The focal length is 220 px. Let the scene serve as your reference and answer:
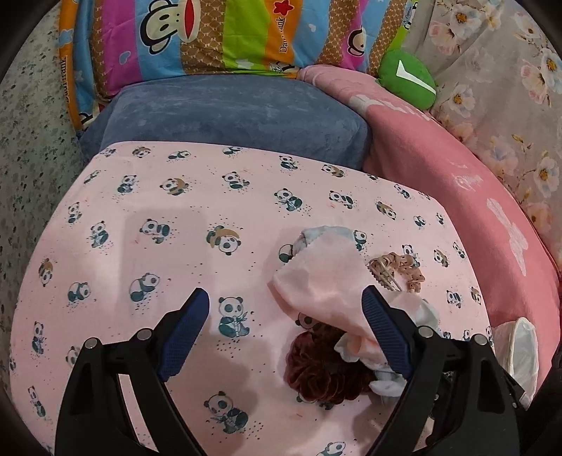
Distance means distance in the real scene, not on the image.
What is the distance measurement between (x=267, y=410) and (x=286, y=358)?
0.05 meters

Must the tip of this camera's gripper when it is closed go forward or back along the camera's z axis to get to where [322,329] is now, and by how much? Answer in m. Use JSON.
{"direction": "forward", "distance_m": 0.025}

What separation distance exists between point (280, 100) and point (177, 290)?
0.54m

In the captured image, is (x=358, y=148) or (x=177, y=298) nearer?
(x=177, y=298)

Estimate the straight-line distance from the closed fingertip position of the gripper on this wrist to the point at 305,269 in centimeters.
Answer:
3.8

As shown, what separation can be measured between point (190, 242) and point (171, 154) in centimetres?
16.0

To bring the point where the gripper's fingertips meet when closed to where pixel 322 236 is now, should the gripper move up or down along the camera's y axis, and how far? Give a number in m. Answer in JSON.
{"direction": "up", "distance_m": 0.029}

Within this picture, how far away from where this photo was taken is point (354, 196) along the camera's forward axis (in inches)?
11.28

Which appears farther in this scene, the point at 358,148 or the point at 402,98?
the point at 402,98

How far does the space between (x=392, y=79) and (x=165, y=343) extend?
1.20 metres

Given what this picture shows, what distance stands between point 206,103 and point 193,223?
328mm

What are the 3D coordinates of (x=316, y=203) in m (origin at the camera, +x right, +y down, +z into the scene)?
(0.037, -0.032, 0.258)

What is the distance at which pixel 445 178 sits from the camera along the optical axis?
388mm

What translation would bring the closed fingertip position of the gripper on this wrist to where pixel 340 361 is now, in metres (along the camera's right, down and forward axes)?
(0.040, 0.061, 0.002)

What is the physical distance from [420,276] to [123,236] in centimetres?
32.7

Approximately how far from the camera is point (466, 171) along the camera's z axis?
440mm

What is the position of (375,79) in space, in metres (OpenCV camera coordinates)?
(0.443, -0.747, 0.815)

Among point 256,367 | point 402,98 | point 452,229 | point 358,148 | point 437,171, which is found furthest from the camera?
point 402,98

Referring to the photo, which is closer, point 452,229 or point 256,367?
point 256,367

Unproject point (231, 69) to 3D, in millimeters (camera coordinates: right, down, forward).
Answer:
(-184, -543, 568)

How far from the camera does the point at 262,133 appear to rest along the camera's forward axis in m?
0.41

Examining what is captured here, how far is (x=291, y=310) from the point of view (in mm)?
174

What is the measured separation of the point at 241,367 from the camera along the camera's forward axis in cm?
13.6

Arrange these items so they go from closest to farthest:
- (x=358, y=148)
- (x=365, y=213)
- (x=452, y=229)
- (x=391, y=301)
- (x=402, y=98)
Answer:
(x=391, y=301), (x=365, y=213), (x=452, y=229), (x=358, y=148), (x=402, y=98)

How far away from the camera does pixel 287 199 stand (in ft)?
0.83

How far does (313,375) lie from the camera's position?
0.12 metres

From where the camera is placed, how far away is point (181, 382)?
0.12 meters
